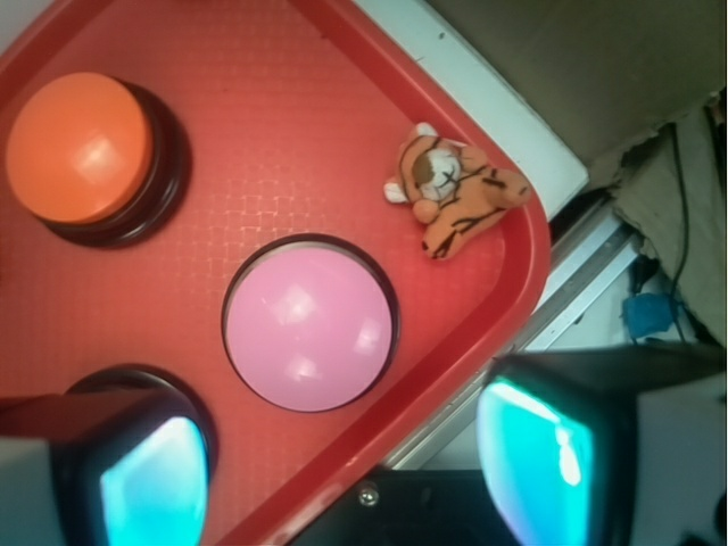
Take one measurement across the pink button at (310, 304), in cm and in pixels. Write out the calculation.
Real size ≈ 7.9 cm
Opposite edges: (310, 234), (310, 412)
Apparent size = 412 - 234 = 178 px
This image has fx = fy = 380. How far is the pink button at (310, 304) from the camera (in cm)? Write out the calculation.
Depth = focal length · real size / apparent size = 380 · 7.9 / 178 = 16.9 cm
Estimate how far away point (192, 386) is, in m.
0.192
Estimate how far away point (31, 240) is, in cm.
18.9
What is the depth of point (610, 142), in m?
0.191
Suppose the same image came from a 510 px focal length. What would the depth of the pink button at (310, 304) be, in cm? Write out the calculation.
Depth = focal length · real size / apparent size = 510 · 7.9 / 178 = 22.6 cm
